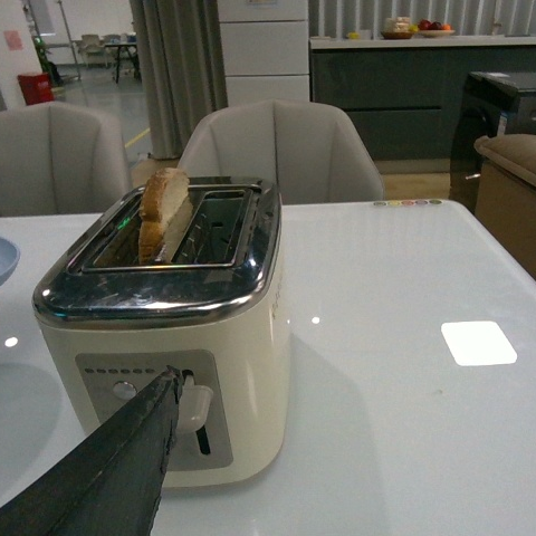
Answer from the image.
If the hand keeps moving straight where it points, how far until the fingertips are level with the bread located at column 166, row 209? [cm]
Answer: 24.8 cm in the pointing direction.
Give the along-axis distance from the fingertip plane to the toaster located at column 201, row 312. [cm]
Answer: 13.6 cm ahead.
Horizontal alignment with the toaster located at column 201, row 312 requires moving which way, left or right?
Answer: That's left.
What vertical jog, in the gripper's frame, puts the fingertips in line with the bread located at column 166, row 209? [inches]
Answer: The gripper's vertical error to the bread located at column 166, row 209, expressed in its own frame, is 2.4 in down.
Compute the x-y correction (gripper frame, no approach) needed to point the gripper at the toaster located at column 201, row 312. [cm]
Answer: Move the gripper 7.0 cm left and 7.9 cm down.
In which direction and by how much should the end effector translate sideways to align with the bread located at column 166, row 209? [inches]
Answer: It's 4.7 in left.
